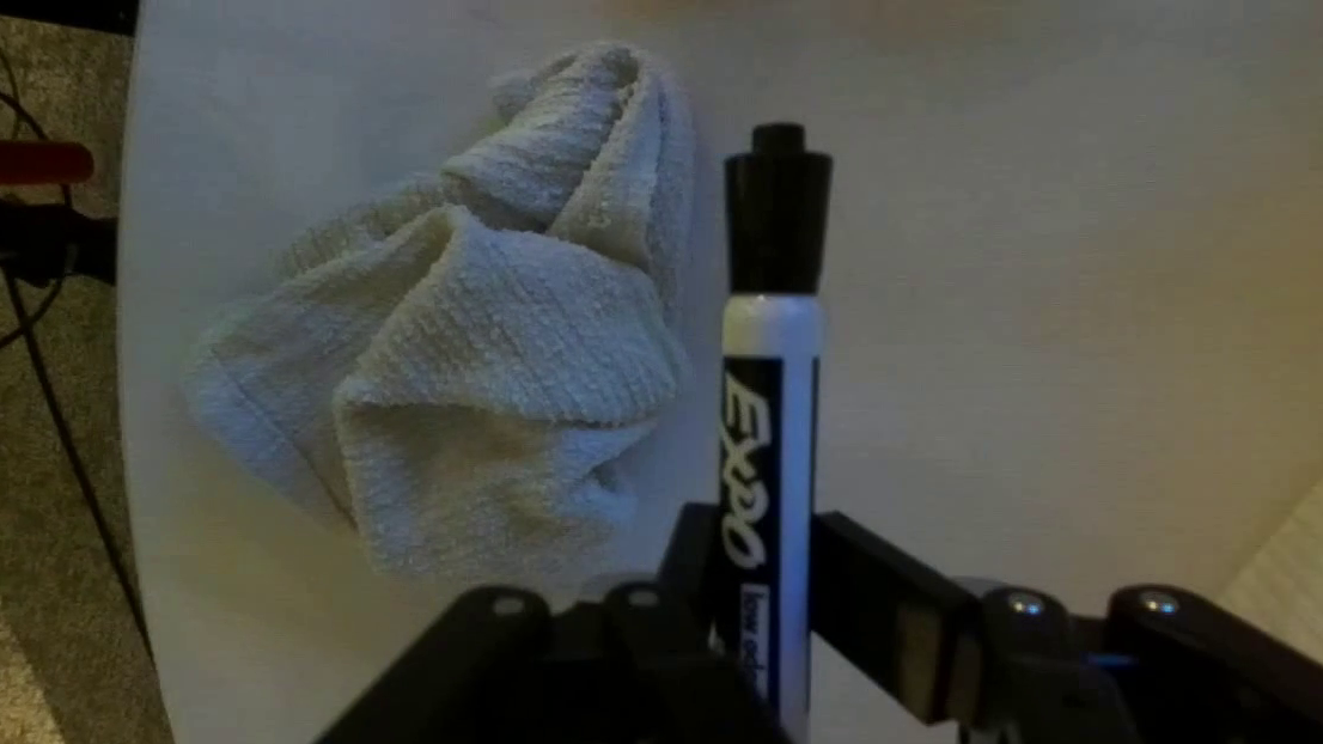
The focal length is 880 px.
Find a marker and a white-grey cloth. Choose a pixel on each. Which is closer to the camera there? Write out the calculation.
Marker: pixel (778, 175), depth ≈ 13.7 cm
White-grey cloth: pixel (438, 380), depth ≈ 24.9 cm
Depths: 13.7 < 24.9
Closer to the camera: marker
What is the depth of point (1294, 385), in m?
0.26
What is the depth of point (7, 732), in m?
1.54
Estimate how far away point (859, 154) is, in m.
0.26
